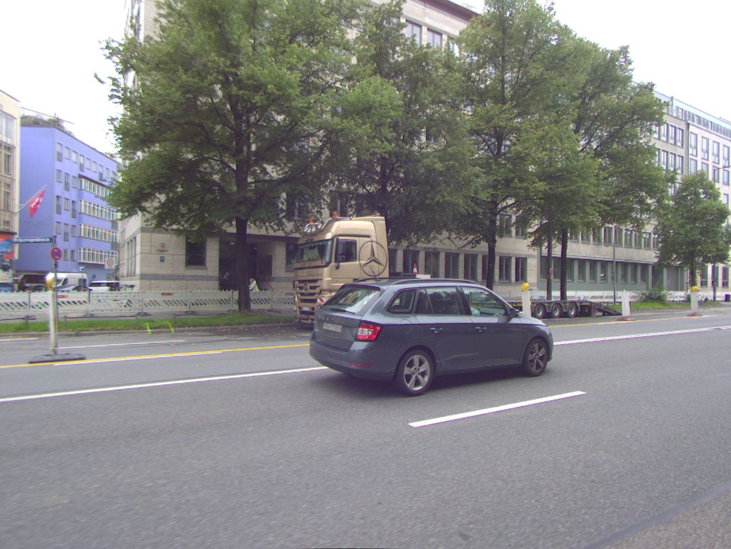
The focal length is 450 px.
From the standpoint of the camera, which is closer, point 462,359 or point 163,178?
point 462,359

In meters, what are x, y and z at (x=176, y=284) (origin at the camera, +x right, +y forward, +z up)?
(-9.96, 23.36, -0.52)

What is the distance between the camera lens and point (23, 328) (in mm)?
13172

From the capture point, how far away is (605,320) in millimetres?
18096

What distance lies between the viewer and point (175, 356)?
8406 millimetres

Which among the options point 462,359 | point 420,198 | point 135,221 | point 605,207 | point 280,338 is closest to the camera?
point 280,338

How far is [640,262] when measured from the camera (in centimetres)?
5008

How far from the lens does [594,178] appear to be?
24.1m

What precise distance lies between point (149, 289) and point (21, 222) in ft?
130

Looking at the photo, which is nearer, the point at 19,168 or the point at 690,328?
the point at 690,328

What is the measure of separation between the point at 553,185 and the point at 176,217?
18363 mm

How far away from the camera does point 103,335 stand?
12351 mm

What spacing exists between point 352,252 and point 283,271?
12.3 m

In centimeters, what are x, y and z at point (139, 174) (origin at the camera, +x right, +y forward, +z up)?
(-783, 1532, 332)

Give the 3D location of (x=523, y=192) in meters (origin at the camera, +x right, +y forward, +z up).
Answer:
(7.42, 21.54, 3.69)

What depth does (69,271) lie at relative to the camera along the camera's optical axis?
149 ft

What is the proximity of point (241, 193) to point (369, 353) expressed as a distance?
12435 millimetres

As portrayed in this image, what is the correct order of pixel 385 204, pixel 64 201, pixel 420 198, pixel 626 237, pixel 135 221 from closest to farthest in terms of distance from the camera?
pixel 420 198
pixel 385 204
pixel 135 221
pixel 626 237
pixel 64 201

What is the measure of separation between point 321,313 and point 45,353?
622cm

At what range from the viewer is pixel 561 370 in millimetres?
7470

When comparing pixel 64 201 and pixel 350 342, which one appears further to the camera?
pixel 64 201

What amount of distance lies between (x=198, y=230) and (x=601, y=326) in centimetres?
1611

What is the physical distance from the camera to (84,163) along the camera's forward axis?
5550 centimetres
